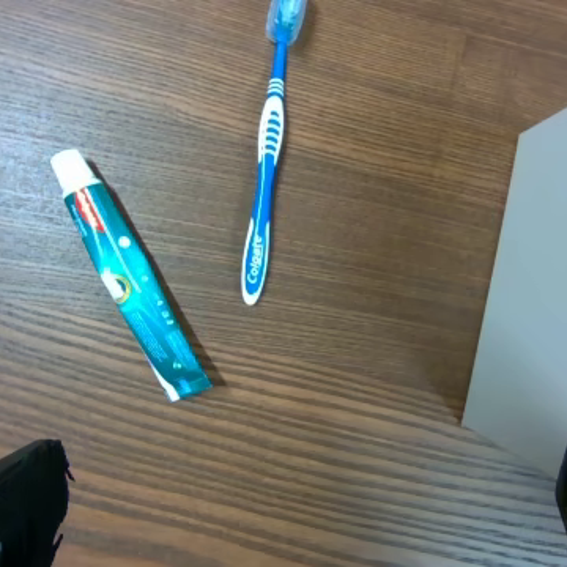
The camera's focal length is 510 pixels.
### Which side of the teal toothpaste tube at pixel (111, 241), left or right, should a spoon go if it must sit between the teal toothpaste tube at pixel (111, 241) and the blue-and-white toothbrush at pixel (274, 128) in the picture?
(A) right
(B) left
A

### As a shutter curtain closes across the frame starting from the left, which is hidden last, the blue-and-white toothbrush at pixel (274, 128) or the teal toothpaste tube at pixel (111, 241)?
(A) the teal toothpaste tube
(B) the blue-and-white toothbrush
B

